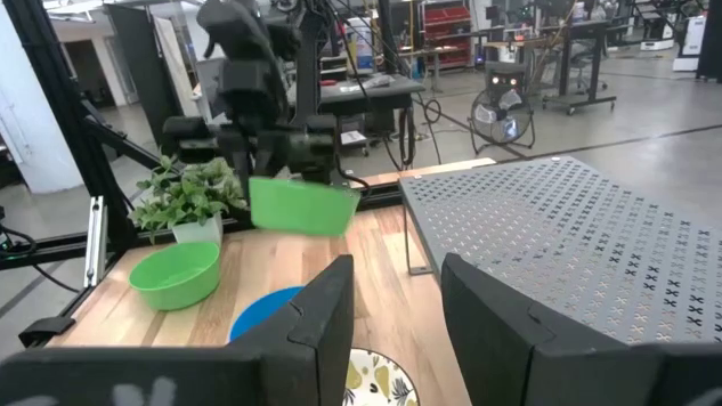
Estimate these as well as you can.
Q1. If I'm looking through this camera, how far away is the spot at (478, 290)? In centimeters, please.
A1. 8.1

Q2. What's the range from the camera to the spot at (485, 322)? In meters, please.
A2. 0.076

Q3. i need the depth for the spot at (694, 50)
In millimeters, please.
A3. 4443

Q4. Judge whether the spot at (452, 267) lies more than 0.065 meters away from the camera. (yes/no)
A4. yes

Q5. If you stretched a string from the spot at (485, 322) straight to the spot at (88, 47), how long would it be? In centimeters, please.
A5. 463.0

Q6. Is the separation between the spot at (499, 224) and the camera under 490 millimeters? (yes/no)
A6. yes

